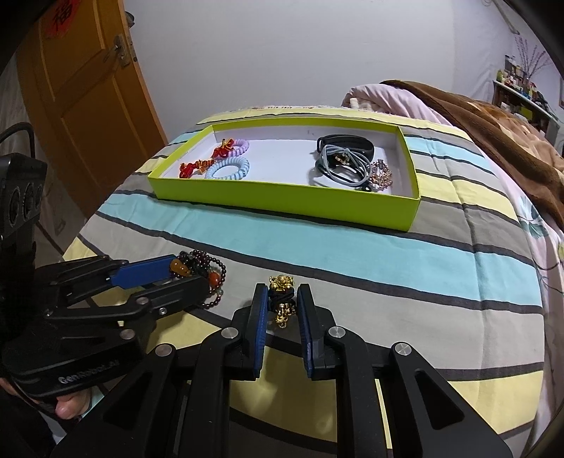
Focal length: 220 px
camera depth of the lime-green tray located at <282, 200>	17.5 cm
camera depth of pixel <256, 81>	101.4 cm
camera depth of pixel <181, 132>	120.4 cm
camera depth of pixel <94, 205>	116.3 cm
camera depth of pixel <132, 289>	15.8 cm
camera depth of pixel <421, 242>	14.5 cm
